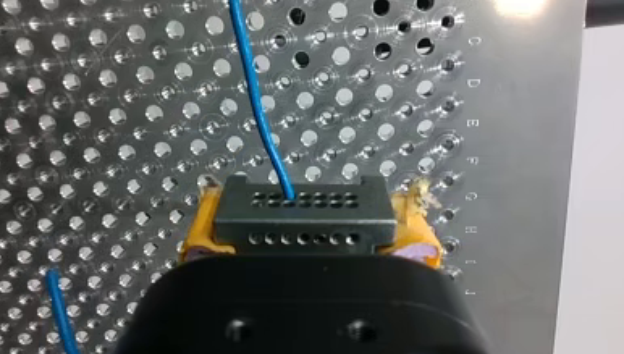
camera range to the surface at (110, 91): 24.9 cm
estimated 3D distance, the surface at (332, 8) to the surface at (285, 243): 14.3 cm
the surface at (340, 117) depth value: 24.7 cm
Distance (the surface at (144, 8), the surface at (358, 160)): 13.0 cm
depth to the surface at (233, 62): 23.9 cm
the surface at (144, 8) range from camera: 23.3 cm
